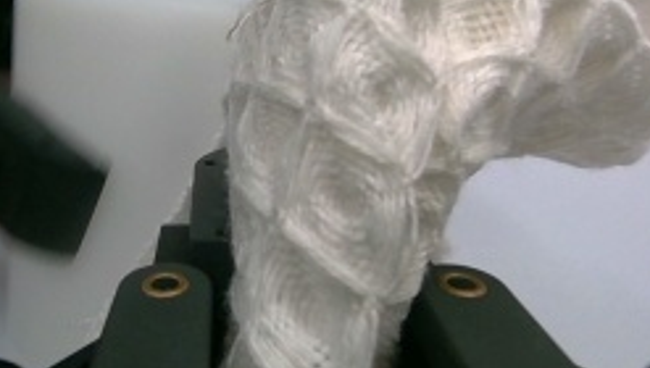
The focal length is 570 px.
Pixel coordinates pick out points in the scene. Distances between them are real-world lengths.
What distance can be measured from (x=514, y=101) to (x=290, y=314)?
0.038 metres

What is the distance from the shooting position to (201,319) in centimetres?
6.7

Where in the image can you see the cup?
(111, 88)

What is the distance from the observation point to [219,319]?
3.09 inches

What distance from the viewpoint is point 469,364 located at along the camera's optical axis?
6.4 cm

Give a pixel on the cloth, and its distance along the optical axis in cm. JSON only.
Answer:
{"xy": [361, 177], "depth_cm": 6.4}

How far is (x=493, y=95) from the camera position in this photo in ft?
0.236

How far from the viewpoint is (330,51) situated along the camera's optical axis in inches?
2.49

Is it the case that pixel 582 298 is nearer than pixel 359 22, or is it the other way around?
pixel 359 22

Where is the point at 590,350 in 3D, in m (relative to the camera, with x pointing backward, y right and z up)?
(-0.262, 0.109, -0.070)

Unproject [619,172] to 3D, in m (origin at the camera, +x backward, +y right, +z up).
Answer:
(-0.363, 0.169, 0.007)

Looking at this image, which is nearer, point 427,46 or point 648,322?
point 427,46

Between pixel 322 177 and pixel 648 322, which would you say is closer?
pixel 322 177

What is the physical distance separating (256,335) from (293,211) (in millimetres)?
15

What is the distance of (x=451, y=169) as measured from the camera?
0.072 m

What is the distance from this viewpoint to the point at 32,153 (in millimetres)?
149

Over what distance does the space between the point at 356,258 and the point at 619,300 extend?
10.15 inches

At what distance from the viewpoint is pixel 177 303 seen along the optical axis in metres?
0.069

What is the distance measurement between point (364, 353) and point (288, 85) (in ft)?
0.105
